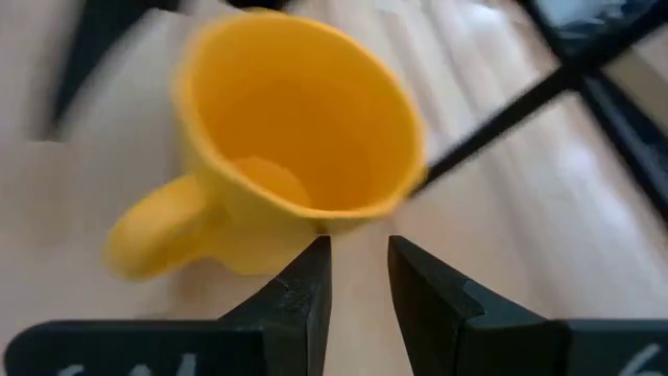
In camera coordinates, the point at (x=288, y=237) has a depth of 117 millimeters.
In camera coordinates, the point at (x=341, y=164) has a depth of 166 millimeters.
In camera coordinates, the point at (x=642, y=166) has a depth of 429 millimeters.
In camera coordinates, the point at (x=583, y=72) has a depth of 147 millimeters.
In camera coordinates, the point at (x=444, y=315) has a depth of 66 millimeters.
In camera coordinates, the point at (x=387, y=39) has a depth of 342 millimeters.
